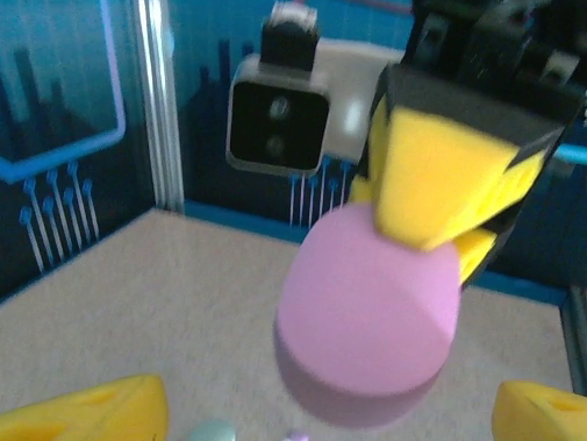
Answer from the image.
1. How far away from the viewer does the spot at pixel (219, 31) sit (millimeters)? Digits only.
724
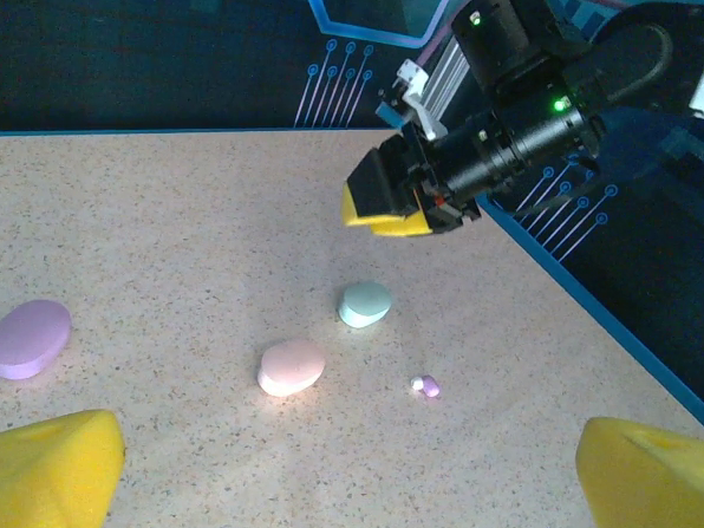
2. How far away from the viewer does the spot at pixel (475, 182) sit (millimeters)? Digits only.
361
